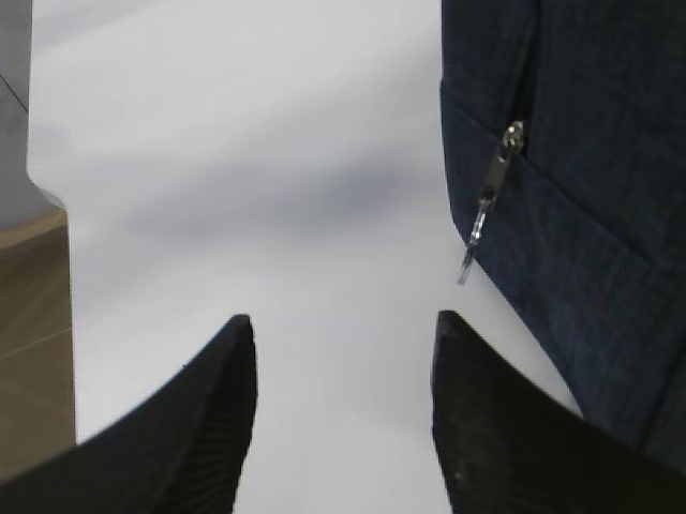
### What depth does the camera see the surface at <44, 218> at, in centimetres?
Roughly 136.9 cm.

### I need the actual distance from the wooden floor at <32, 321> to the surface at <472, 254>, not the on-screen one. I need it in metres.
Roughly 1.270 m.

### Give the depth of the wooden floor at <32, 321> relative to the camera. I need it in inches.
Roughly 47.9 in.

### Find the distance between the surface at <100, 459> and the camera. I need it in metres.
Roughly 0.066 m.

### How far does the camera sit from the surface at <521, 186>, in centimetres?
Roughly 15.6 cm.

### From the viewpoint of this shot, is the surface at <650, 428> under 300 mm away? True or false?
True.

